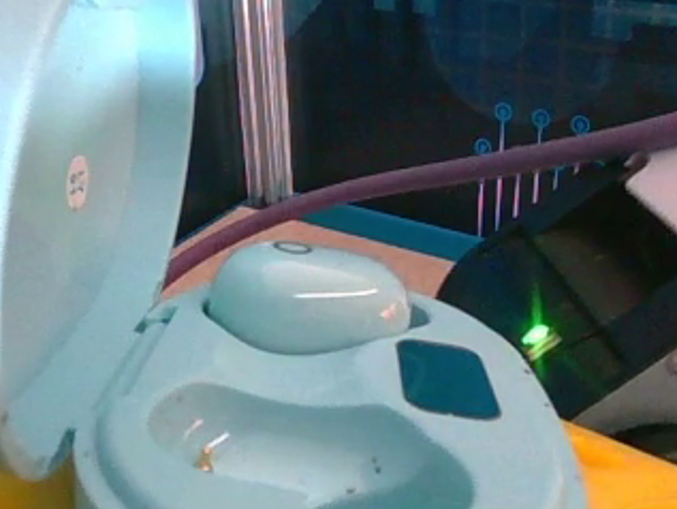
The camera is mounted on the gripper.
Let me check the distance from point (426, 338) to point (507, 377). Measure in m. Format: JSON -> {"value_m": 0.009}
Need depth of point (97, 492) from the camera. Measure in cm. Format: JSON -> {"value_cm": 5.6}
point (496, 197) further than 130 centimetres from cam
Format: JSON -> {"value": false}
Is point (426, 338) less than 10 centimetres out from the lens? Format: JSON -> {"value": true}
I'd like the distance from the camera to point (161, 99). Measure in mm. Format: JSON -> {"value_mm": 93}
